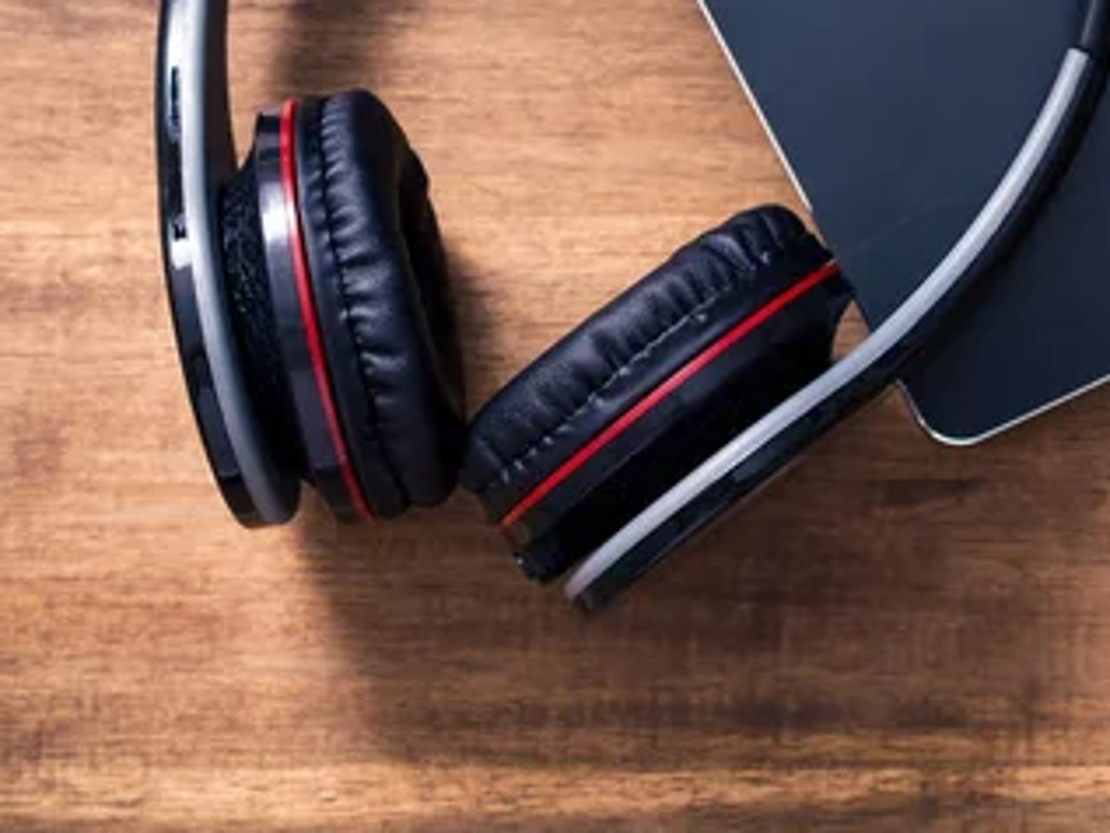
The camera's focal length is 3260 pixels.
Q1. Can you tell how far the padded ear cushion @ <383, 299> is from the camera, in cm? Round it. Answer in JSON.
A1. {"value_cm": 51}

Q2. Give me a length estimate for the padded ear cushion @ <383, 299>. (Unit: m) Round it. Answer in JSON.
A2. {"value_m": 0.07}

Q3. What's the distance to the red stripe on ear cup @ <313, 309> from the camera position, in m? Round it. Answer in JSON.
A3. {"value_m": 0.51}

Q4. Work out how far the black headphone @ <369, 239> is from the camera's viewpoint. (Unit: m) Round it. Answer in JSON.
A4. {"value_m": 0.51}

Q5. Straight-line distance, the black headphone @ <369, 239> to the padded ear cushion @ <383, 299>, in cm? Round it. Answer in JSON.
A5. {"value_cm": 1}

